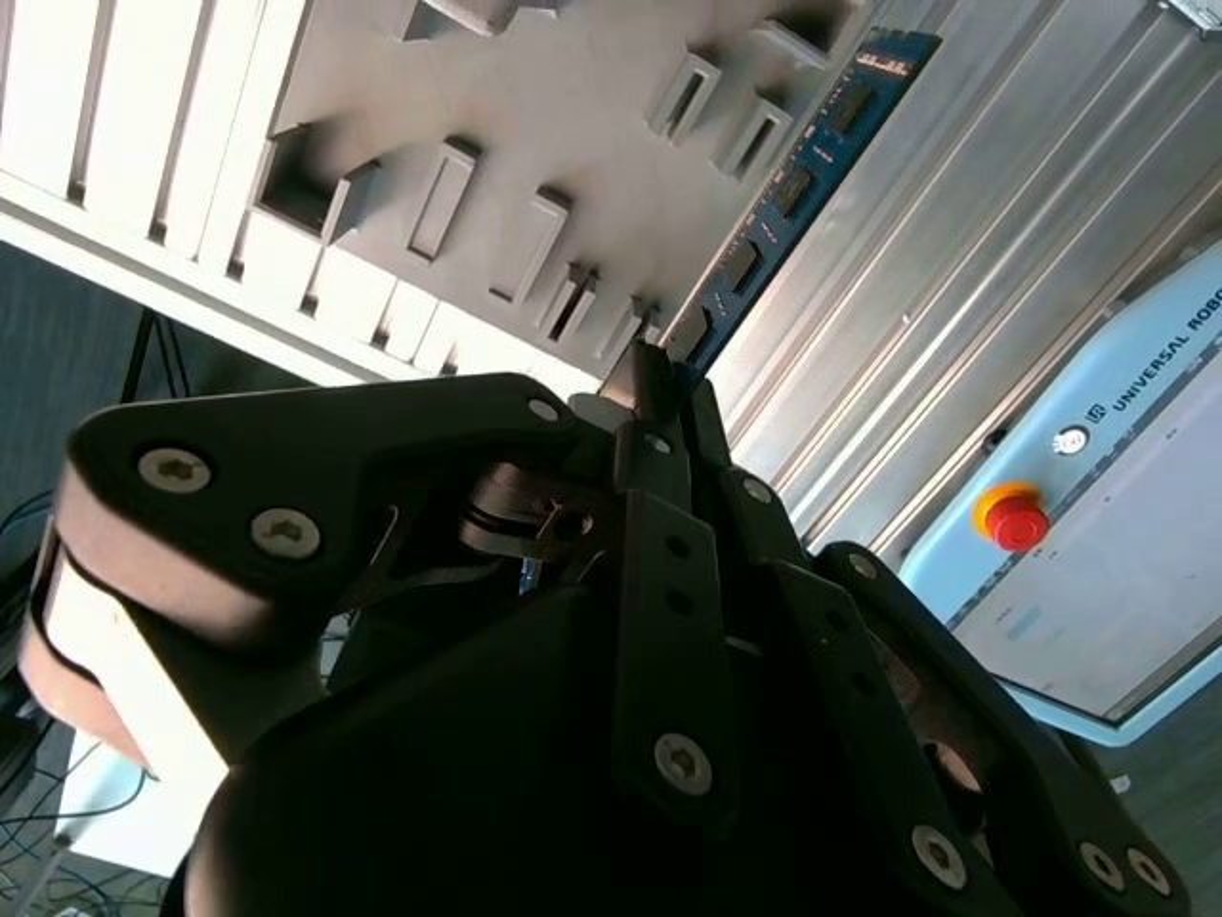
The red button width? 0.028 m
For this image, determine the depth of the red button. 0.390 m
